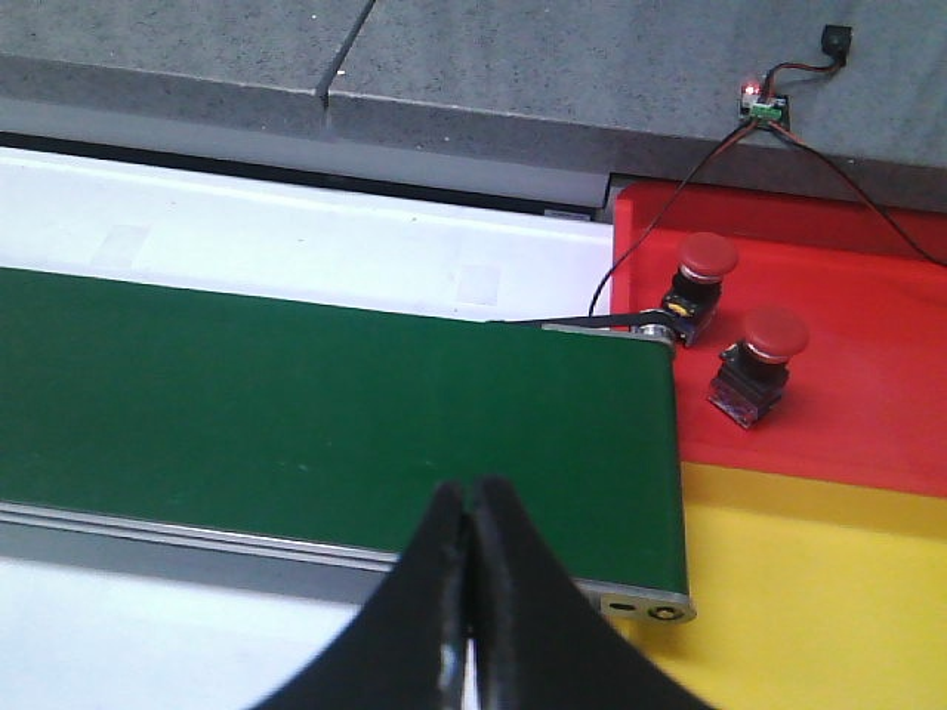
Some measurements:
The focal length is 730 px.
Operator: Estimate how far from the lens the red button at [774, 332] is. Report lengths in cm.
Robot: 42.3
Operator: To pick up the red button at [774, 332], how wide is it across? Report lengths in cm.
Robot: 3.5
